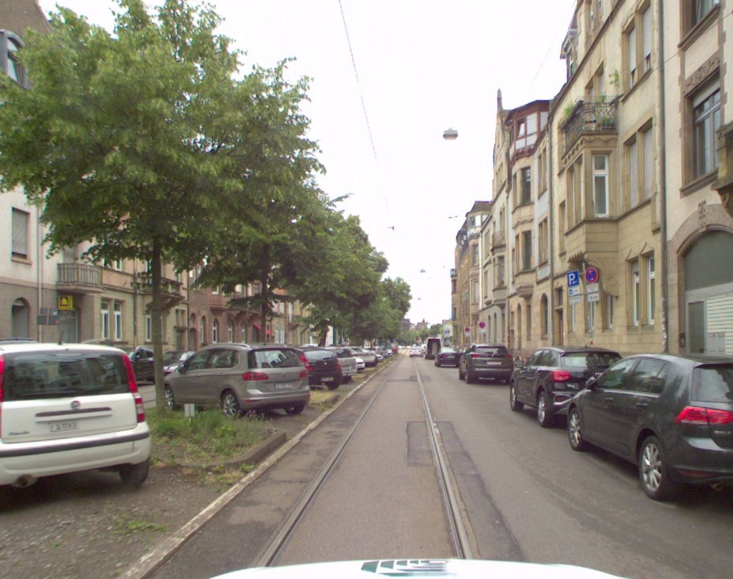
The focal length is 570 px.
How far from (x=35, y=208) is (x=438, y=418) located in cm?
862

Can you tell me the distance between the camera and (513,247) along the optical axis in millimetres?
37043

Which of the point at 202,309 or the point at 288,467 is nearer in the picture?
the point at 288,467

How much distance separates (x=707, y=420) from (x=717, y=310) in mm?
8869

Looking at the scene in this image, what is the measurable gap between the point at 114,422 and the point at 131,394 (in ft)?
1.10

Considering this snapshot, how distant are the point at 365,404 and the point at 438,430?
16.2 ft

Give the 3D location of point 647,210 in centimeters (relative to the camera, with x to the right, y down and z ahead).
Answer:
(798, -218, 1600)

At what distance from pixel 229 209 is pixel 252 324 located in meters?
45.9

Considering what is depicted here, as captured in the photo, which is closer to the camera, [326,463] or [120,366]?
[120,366]

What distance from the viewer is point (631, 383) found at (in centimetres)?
633

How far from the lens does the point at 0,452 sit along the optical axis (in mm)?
5046

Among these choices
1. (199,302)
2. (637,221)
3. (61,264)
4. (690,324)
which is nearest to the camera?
(690,324)

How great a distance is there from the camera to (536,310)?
3005 cm

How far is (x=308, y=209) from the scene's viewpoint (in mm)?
10412

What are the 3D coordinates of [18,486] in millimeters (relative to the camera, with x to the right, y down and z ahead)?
(-3483, 1968, 5813)

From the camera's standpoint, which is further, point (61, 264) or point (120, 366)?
point (61, 264)

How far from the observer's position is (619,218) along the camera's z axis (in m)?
17.9

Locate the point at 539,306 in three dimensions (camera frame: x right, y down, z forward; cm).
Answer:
(906, 91, 2932)

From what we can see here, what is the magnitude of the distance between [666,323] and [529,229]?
17417 millimetres

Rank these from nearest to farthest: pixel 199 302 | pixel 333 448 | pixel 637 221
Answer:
pixel 333 448 < pixel 637 221 < pixel 199 302

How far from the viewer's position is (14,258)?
2306cm

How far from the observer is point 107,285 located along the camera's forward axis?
2959 cm

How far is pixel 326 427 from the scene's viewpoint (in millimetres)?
10430
